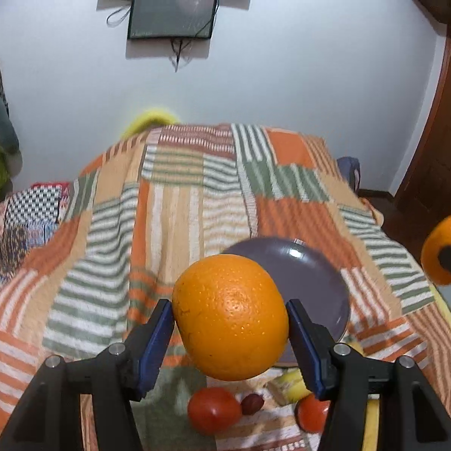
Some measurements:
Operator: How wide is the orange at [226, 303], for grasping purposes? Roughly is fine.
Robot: Around 0.05 meters across.
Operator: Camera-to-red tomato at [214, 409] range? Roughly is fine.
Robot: Looks like 0.16 meters.
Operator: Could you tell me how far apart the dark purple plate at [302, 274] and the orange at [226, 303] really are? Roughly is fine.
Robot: Looks like 0.26 meters.
